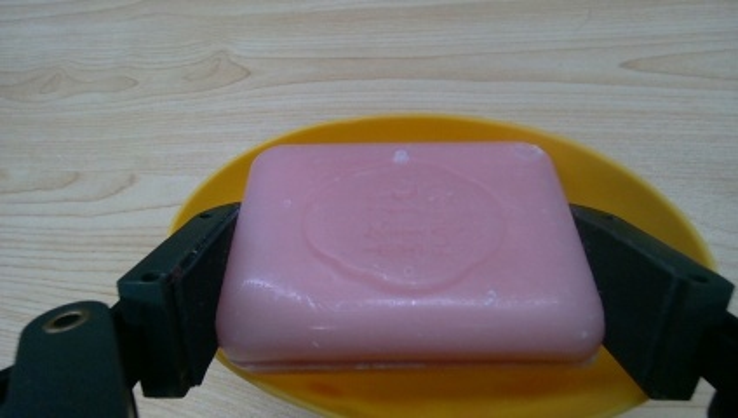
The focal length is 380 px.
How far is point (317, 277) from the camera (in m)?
0.07
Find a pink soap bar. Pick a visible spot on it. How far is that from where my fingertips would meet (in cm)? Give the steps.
Where the fingertips would meet: pixel (398, 230), depth ≈ 11.2 cm
Pink soap bar: pixel (408, 260), depth ≈ 7.3 cm
Forward = object depth - fingertip depth = 7.3 - 11.2 = -3.9 cm
Right of the fingertips ≈ -0.1 cm
Down from the fingertips ≈ 0.3 cm
Straight-line distance = √(forward² + right² + down²) = √((-3.9)² + (-0.1)² + 0.3²) = 3.9 cm
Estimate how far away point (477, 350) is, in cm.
6.8
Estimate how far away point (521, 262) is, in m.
0.07
